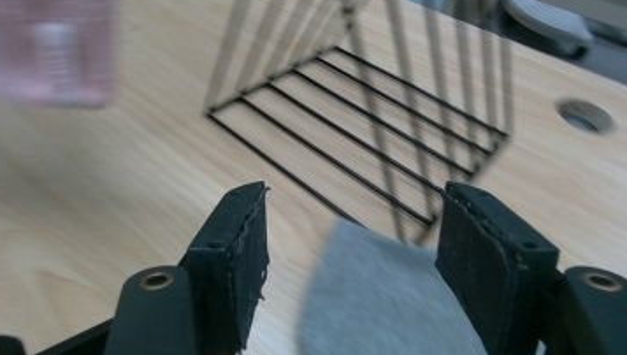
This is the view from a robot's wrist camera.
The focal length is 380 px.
The estimated depth of the spot at 264,16 from the camera is 0.427 meters.
The camera sees the spot at 554,338 at a depth of 0.062 meters.
The segment joining the spot at 264,16 and the spot at 541,185 has a length of 0.326 meters.
As the crow flies, the spot at 413,90 to the spot at 554,338 is 0.310 meters.
The range from the camera to the spot at 508,60 is 0.400 meters.
